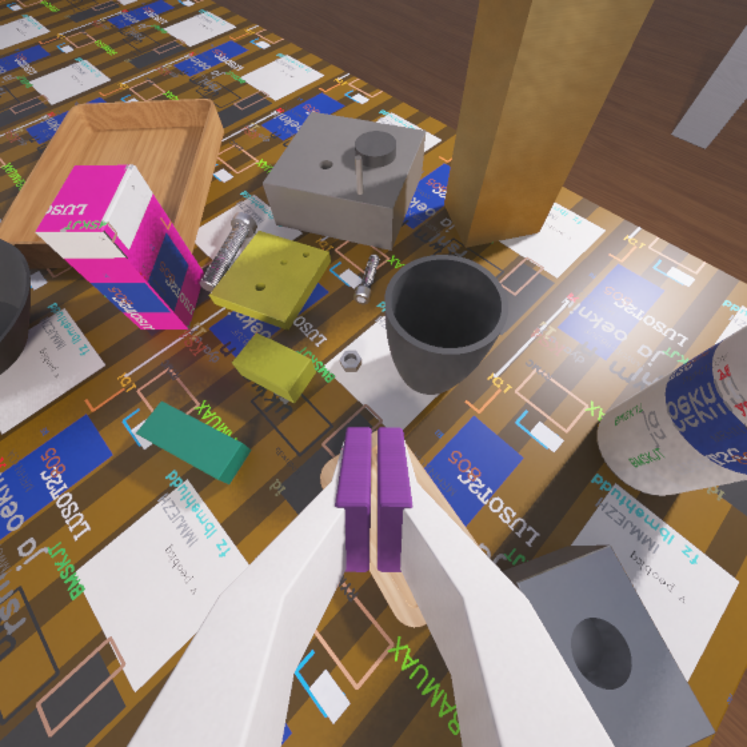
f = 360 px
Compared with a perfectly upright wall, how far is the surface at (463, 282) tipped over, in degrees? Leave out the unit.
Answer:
2
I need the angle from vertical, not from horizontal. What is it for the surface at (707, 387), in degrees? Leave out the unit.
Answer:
0
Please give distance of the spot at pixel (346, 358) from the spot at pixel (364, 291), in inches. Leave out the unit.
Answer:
2.0
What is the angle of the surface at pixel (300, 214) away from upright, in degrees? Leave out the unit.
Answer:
0
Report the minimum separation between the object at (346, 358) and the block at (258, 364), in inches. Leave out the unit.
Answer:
0.7
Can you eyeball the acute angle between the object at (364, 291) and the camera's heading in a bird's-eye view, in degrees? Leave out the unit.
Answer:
16
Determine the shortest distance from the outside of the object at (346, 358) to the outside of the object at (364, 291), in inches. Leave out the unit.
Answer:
1.6
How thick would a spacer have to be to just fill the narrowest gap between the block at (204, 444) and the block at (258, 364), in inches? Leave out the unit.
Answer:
1.5
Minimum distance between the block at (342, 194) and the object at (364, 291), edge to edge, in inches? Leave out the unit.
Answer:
0.7
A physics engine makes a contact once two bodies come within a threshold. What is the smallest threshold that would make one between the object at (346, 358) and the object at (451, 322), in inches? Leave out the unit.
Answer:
0.9
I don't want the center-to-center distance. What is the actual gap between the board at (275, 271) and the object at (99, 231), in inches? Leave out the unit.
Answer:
0.5
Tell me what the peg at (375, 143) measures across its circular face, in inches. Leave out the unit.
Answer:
1.2
